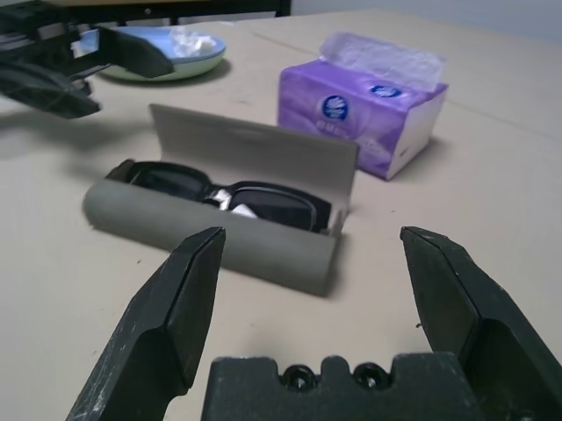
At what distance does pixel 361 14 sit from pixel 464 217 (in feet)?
3.077

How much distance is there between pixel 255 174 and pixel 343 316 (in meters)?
0.125

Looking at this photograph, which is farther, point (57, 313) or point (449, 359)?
point (57, 313)

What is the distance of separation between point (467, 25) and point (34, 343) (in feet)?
3.892

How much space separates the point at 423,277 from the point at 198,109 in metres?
0.329

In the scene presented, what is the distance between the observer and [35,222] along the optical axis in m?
0.218

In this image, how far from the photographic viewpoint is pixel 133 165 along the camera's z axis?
23.8 centimetres

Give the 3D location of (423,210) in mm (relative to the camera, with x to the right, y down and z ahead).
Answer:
(108, 0, 255)

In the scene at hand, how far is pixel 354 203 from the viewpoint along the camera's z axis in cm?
25.7

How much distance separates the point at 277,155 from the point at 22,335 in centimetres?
17.3

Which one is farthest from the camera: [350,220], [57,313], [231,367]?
[350,220]

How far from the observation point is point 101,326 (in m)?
0.164

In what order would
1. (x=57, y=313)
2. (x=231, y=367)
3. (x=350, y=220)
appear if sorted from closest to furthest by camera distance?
(x=231, y=367), (x=57, y=313), (x=350, y=220)

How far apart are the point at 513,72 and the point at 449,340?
671 millimetres

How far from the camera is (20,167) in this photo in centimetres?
26.5

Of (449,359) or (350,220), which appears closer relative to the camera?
(449,359)

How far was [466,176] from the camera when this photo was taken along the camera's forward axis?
0.981 ft

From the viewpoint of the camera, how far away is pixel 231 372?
6.1cm

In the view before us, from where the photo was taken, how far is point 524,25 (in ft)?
2.935

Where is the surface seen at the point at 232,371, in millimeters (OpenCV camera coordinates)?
(-8, 29, 62)

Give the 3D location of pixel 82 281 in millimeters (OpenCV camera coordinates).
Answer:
(-104, 38, 184)

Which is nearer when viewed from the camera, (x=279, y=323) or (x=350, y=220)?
(x=279, y=323)

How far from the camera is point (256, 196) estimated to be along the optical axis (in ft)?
0.700
